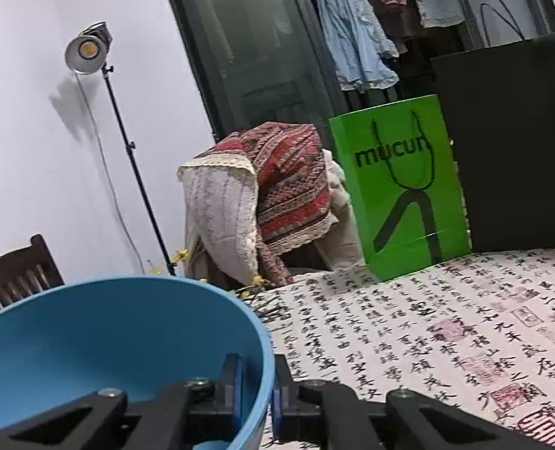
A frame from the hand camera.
**What's the depth of point (137, 52) in this frame?**
188.2 centimeters

**What's the depth of point (7, 213) in this frame?**
110.7 centimeters

**What's the depth of point (24, 96) in this frame?**
137.7 centimeters

**What's the depth of point (529, 131) in this frame?**
54.5 centimeters

**What's the depth of point (232, 410) in this frame?**
9.3 centimeters

